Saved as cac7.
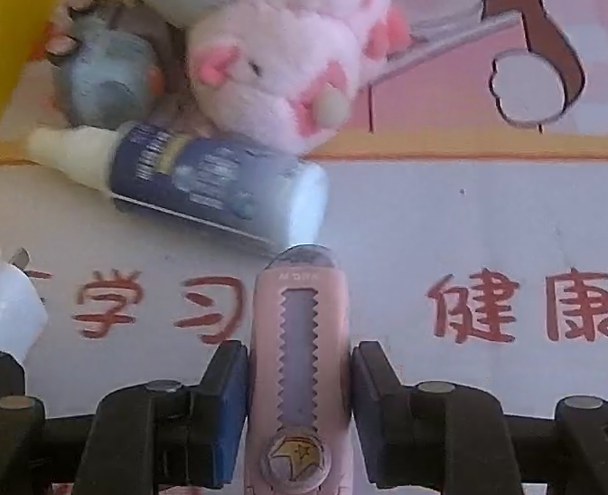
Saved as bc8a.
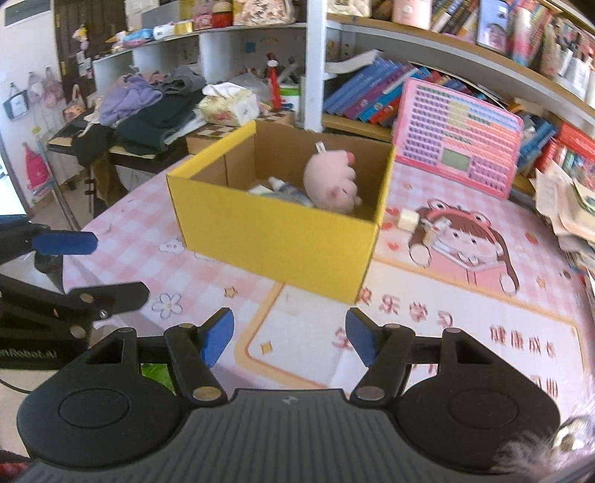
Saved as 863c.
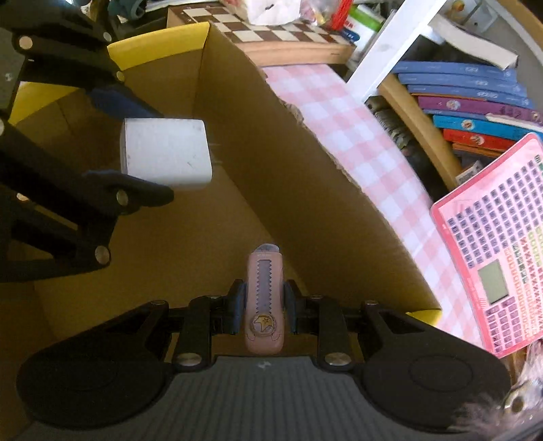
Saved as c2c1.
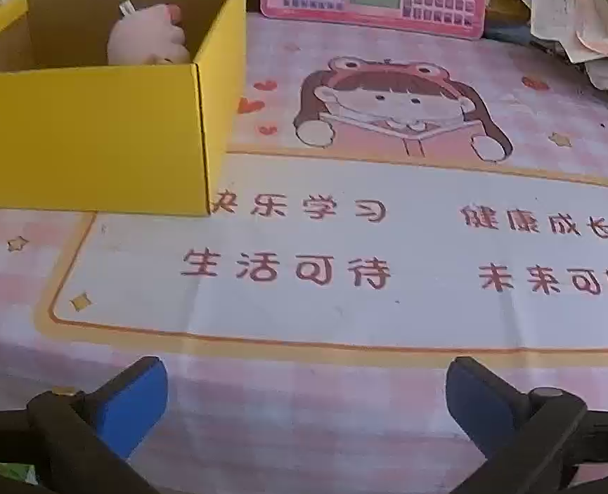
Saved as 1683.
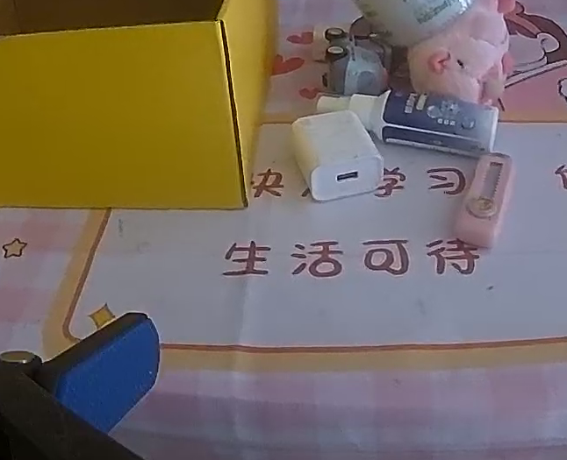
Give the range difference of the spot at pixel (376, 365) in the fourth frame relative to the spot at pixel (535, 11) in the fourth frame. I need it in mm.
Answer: -313
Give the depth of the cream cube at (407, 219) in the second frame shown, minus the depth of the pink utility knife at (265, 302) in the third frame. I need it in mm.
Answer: 267
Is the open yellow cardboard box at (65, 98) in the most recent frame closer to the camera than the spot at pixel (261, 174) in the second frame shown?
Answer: yep
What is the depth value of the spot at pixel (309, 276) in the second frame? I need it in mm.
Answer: 307
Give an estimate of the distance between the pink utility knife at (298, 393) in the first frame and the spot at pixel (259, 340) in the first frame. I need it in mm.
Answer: 16
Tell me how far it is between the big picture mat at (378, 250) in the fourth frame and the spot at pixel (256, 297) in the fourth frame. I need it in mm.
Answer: 93
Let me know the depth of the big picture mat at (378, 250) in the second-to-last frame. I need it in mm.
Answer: 359
